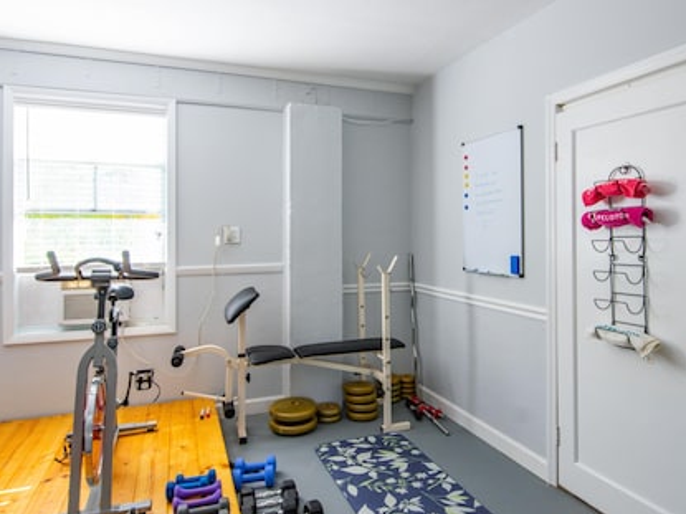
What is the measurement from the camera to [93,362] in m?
2.14

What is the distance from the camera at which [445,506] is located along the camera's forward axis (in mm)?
2332

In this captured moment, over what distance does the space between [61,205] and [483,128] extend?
2.85 metres

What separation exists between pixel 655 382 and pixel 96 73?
367 centimetres

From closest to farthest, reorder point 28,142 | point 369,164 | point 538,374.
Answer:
point 538,374 < point 28,142 < point 369,164

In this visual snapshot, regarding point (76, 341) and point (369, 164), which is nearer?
point (76, 341)

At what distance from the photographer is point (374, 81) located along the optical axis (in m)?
3.72

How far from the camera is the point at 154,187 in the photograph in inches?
133

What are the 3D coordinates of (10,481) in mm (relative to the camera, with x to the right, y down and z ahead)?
(-1613, 1087, 2389)

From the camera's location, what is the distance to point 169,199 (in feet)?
10.9

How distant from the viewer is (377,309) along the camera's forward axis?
152 inches

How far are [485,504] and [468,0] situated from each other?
258 cm

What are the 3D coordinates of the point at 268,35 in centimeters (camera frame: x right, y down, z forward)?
(-46, -139, 287)

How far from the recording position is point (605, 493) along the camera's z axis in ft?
7.28

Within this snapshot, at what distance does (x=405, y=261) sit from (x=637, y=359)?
2.08 m

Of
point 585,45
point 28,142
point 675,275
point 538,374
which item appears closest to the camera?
point 675,275

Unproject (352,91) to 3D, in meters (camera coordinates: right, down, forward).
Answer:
(0.08, -1.34, 3.71)

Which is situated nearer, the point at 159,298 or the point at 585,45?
the point at 585,45

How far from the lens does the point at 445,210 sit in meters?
3.43

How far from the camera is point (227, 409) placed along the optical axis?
3071 mm

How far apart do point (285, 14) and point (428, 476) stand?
106 inches

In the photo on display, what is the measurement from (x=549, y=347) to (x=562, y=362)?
10 centimetres

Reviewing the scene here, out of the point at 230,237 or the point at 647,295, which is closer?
the point at 647,295
